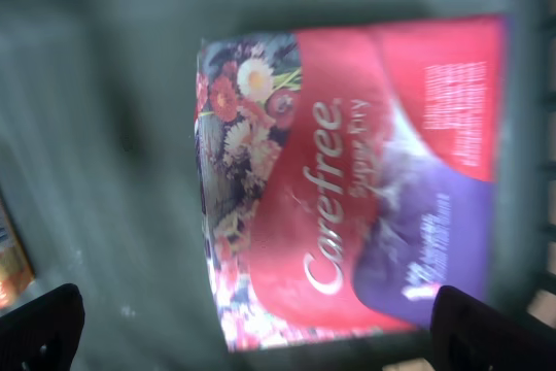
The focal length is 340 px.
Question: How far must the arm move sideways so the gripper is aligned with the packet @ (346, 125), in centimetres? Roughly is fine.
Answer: Right by 3 cm

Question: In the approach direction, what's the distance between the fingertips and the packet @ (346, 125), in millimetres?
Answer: ~45 mm

